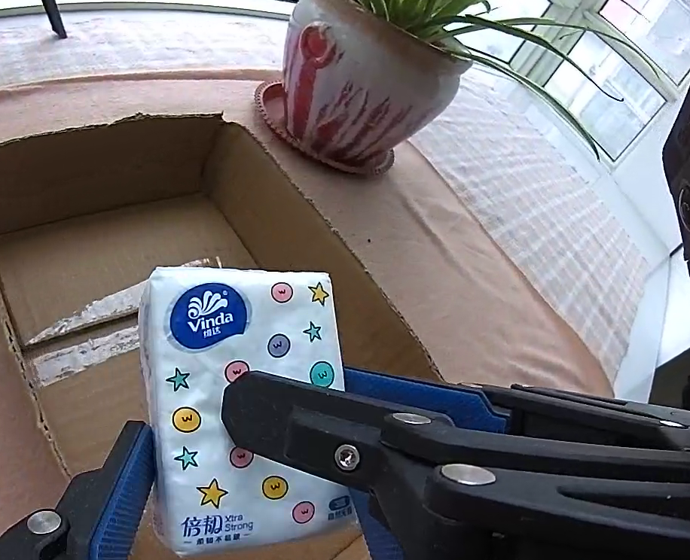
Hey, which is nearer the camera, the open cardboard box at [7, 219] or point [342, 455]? Point [342, 455]
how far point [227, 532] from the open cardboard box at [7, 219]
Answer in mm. Around 217 millimeters
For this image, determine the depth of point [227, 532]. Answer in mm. Around 98 millimeters
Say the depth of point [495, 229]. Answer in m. Around 0.521 meters
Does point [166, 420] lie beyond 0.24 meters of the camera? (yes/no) No
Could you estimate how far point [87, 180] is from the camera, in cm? Around 23.4 centimeters
